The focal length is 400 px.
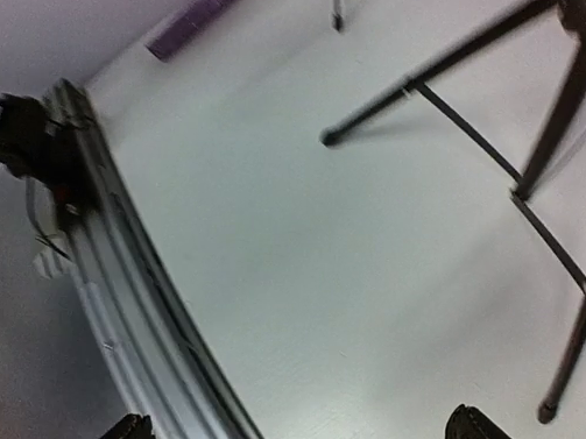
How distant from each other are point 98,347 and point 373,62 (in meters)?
0.48

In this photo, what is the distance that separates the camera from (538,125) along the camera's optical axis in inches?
14.72

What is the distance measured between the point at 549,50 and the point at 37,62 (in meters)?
0.76

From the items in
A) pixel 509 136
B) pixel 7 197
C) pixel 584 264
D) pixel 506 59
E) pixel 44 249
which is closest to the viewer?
pixel 584 264

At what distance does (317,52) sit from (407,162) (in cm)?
20.0

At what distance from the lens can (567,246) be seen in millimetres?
324

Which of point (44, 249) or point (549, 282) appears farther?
point (44, 249)

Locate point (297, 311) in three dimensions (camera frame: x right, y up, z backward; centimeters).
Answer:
(0.4, -8.9, -37.9)

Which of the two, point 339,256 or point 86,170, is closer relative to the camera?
point 339,256

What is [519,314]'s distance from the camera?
1.044 feet

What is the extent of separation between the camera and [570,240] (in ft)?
1.07

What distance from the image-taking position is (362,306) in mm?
363

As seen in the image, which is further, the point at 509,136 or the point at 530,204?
the point at 509,136

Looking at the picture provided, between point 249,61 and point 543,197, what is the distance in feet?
1.32

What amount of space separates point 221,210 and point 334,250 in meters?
0.14

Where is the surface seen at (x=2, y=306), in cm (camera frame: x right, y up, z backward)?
(-44.3, -12.8, -49.0)

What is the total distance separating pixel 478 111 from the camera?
1.312 feet

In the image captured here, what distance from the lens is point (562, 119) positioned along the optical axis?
22.9cm

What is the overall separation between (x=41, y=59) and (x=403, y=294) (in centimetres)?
64.7

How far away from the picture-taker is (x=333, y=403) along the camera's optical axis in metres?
0.34

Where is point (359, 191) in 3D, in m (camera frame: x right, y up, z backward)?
(0.068, 0.029, -0.405)

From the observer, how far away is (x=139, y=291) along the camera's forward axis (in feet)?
1.40

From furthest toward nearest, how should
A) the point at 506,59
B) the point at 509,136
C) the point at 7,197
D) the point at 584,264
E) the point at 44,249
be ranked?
the point at 7,197 → the point at 44,249 → the point at 506,59 → the point at 509,136 → the point at 584,264
